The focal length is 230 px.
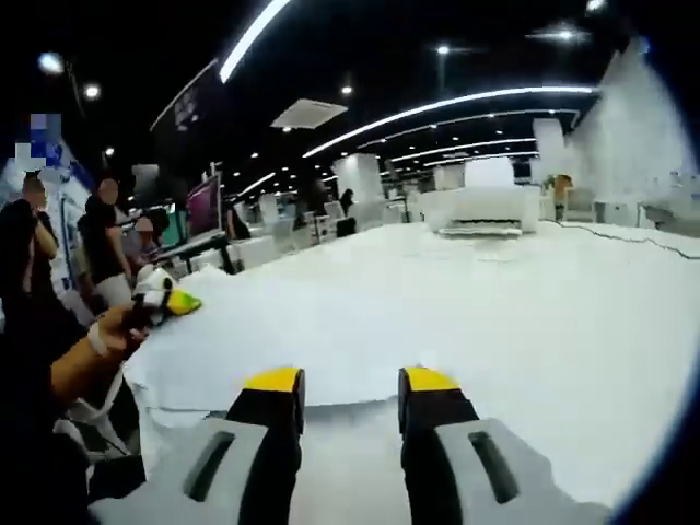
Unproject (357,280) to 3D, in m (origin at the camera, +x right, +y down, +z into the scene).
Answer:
(0.012, 0.028, 0.433)

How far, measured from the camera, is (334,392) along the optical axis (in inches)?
6.56

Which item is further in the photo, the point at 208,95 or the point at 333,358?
the point at 208,95

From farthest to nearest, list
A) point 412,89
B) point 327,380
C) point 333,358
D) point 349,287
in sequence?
point 412,89 → point 349,287 → point 333,358 → point 327,380

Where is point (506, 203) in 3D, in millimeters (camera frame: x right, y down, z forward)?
(480, -190, 573)

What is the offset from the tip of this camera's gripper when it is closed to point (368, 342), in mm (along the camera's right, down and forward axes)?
(6, 25, 101)

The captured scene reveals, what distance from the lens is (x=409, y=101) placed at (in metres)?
3.372

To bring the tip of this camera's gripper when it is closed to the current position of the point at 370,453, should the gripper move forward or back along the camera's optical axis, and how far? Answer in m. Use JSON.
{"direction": "back", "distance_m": 0.023}

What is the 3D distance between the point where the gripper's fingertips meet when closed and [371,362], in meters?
0.077

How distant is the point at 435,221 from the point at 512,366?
27.05 inches

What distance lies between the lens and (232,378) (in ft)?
0.625

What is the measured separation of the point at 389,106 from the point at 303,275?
4.412 metres

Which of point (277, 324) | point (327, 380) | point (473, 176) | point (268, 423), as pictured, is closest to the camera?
point (268, 423)

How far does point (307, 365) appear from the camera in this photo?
20.7cm

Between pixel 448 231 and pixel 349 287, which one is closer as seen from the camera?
pixel 349 287

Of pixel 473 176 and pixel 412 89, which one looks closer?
pixel 473 176

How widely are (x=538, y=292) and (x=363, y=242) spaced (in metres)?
0.645

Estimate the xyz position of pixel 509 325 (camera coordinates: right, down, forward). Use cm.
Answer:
(16.5, 6.3, 19.4)

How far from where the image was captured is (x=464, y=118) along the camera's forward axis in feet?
12.916

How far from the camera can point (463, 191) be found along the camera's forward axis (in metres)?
0.634

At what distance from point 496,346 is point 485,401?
0.226 ft

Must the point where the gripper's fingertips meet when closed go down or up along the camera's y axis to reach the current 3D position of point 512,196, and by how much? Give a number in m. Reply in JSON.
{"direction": "up", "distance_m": 0.263}

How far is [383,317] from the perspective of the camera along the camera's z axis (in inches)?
10.89

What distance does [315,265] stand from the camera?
62.3 centimetres

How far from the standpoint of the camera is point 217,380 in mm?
188

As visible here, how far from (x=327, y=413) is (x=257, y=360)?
116mm

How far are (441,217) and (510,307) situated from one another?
1.880 ft
